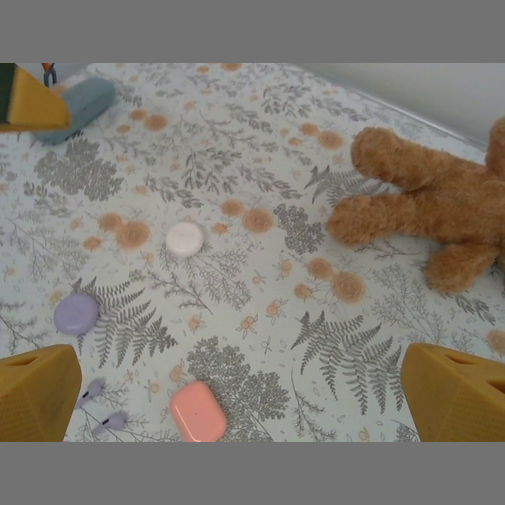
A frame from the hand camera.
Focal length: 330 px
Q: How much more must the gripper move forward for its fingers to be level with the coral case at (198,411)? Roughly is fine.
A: about 149 mm
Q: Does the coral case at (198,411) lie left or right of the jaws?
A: left
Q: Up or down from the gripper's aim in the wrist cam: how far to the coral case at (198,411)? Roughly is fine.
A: 226 mm down
